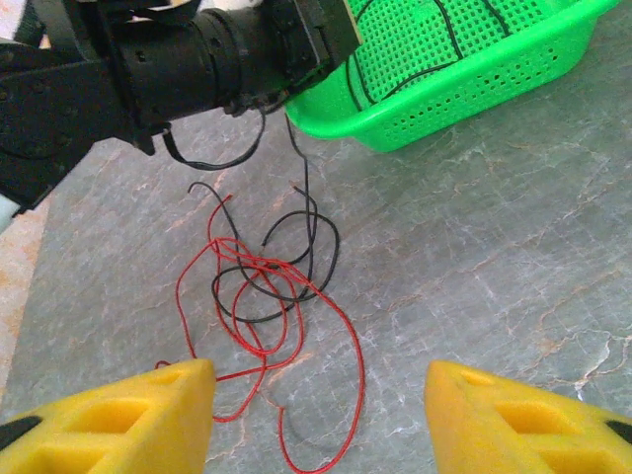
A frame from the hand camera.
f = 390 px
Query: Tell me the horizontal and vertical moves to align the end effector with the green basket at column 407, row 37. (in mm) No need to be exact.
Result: Right by 91 mm; up by 82 mm
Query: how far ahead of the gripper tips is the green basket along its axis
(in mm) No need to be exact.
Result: 384 mm
